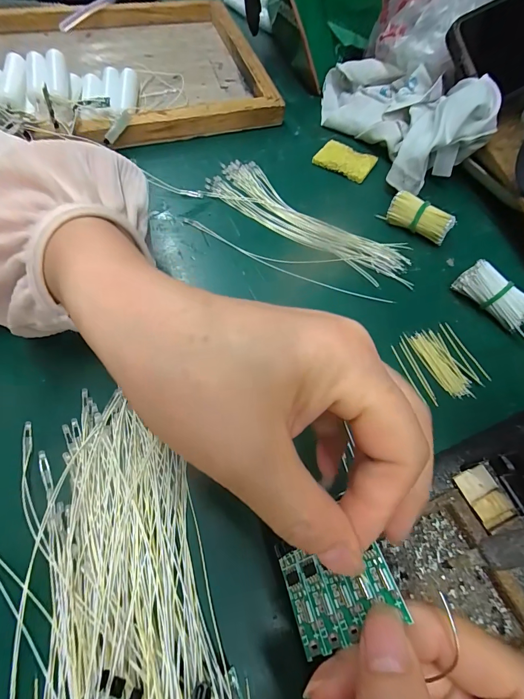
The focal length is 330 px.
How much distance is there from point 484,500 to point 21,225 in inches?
10.12

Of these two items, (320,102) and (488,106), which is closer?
(488,106)

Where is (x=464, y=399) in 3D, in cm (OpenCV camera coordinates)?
(13.1, 3.2, 21.2)

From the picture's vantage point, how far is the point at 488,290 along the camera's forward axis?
23.0 centimetres

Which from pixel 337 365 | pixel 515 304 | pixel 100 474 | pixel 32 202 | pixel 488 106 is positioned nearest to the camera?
pixel 337 365

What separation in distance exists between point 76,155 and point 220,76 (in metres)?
0.34

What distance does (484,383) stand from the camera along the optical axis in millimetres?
217

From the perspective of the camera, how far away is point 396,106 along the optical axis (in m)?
0.31

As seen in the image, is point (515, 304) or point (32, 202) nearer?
point (32, 202)

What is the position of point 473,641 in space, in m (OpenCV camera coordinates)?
(0.063, 0.086, 0.096)

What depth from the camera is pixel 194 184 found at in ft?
0.97

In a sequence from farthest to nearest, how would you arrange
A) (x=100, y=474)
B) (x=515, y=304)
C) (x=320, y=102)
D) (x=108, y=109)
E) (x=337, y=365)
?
(x=320, y=102), (x=108, y=109), (x=515, y=304), (x=100, y=474), (x=337, y=365)

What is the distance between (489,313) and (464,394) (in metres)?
0.07

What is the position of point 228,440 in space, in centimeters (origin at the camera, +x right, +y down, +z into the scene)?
(-1.0, 2.6, 9.3)

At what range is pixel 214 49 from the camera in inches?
16.80

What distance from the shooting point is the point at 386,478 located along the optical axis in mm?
103

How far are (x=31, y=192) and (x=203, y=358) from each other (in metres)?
0.12

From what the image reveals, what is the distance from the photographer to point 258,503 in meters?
0.10

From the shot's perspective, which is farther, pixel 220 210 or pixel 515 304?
pixel 220 210

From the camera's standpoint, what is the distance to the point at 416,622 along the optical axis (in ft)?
0.34

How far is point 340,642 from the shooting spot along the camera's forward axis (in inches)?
4.34

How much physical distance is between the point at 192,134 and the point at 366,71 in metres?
0.20

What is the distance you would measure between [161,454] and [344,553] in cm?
11.6
